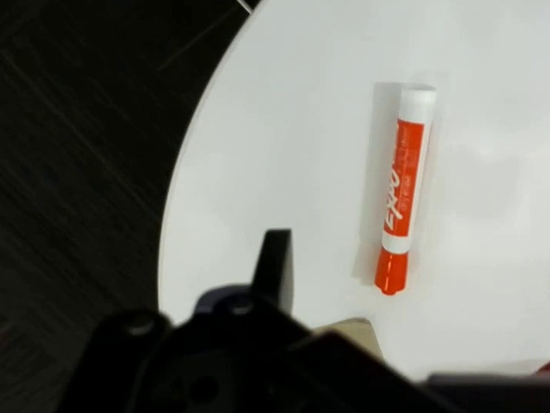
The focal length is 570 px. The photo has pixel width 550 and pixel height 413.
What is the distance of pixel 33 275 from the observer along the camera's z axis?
1.21 meters

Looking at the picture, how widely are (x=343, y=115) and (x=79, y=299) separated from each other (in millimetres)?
1052

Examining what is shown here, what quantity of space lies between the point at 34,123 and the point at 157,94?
0.781 ft

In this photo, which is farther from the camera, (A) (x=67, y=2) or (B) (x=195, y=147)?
(A) (x=67, y=2)

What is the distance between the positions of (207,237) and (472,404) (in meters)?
0.26

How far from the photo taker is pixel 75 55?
1.03m

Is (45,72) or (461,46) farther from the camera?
(45,72)

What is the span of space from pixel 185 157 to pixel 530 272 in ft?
0.69

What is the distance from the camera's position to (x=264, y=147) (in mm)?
310

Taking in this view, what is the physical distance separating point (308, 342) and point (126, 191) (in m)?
1.06

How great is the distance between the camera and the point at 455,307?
33.9 centimetres

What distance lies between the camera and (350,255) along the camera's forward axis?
0.33 meters

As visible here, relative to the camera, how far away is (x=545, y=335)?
0.34 meters

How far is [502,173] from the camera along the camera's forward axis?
302mm

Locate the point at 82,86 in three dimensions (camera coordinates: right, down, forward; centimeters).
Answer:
(-34.0, -21.6, 104.6)

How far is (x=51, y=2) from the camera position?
1.00m

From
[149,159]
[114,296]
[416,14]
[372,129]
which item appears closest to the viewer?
[416,14]

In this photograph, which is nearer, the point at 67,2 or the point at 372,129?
the point at 372,129

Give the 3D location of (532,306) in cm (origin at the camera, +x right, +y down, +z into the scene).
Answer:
(15.7, 6.1, 33.2)

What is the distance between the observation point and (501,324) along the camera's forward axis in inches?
13.36

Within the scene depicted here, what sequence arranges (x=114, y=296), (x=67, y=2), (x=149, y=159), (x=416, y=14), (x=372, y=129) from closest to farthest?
(x=416, y=14) < (x=372, y=129) < (x=67, y=2) < (x=149, y=159) < (x=114, y=296)

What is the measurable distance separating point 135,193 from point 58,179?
145 millimetres

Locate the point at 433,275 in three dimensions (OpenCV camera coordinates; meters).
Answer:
(0.095, 0.042, 0.332)
